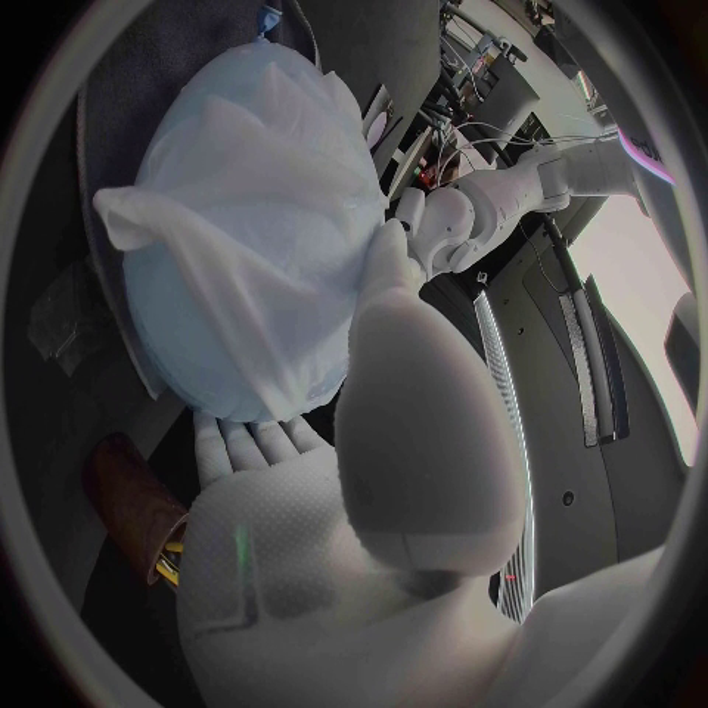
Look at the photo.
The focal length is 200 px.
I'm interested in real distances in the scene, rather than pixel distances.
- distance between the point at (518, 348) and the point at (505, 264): 1.3 metres
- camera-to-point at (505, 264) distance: 2.2 metres
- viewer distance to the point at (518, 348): 1.5 metres
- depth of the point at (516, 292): 1.8 metres
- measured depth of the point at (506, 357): 1.6 metres
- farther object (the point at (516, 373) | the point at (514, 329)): The point at (514, 329)
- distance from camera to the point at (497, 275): 2.3 metres
